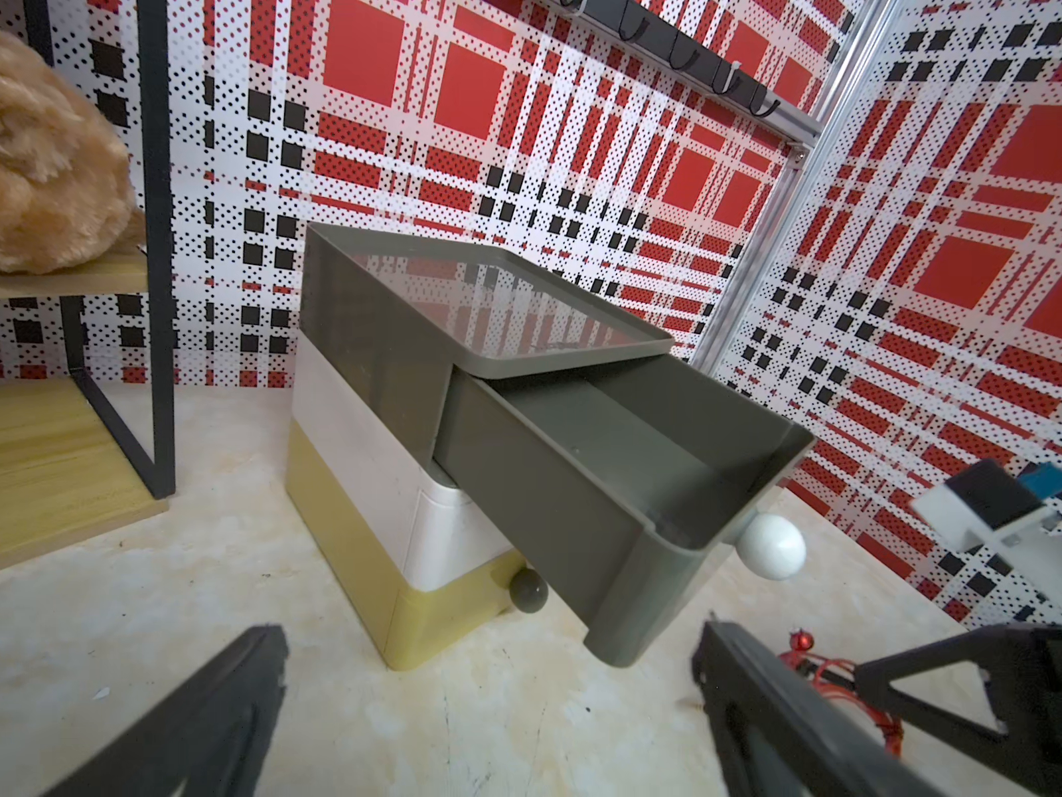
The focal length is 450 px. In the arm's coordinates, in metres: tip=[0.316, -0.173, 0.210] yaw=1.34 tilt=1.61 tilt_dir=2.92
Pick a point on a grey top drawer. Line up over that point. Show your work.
Grey top drawer: pixel (569, 496)
Going straight down, the gripper lands: below the image
Offset right in the image ~ 0.035 m
Offset up in the image ~ 0.077 m
Image right, in the arm's axes = (cos(yaw), sin(yaw)) = (cos(1.34), sin(1.34)) = (0.229, 0.973)
Image up, in the arm's axes = (-sin(yaw), cos(yaw)) = (-0.973, 0.229)
Move = offset right * image right + offset up * image up = 0.035 * (0.229, 0.973) + 0.077 * (-0.973, 0.229) = (-0.067, 0.052) m
Goal = tip + move = (0.316, -0.173) + (-0.067, 0.052) = (0.249, -0.121) m
Length of the move = sqrt((-0.067)**2 + 0.052**2) = 0.085 m
Already lined up (within 0.02 m)? 0.085 >= 0.02, so no
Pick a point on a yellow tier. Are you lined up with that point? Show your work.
Yellow tier: pixel (342, 552)
Going straight down, the gripper lands: below the image
Offset right in the image ~ -0.066 m
Offset up in the image ~ 0.183 m
Image right, in the arm's axes = (cos(yaw), sin(yaw)) = (cos(1.34), sin(1.34)) = (0.229, 0.973)
Image up, in the arm's axes = (-sin(yaw), cos(yaw)) = (-0.973, 0.229)
Move = offset right * image right + offset up * image up = -0.066 * (0.229, 0.973) + 0.183 * (-0.973, 0.229) = (-0.193, -0.022) m
Goal = tip + move = (0.316, -0.173) + (-0.193, -0.022) = (0.123, -0.195) m
Length of the move = sqrt((-0.193)**2 + (-0.022)**2) = 0.194 m
Lined up (within 0.02 m)? 0.194 >= 0.02, so no
